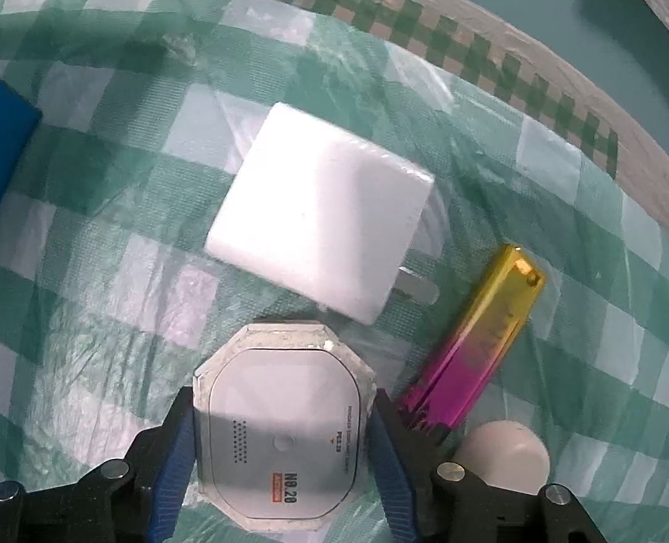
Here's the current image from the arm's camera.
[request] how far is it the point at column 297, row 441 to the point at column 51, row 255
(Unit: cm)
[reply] It's about 10.7 centimetres.
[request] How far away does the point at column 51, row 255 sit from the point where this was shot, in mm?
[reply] Somewhere near 109 millimetres.
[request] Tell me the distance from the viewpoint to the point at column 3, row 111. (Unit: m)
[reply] It's roughly 0.087 metres from the lens.
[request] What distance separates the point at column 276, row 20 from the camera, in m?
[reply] About 0.125 metres from the camera.
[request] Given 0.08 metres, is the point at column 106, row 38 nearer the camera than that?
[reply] no
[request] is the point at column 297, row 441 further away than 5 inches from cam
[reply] no
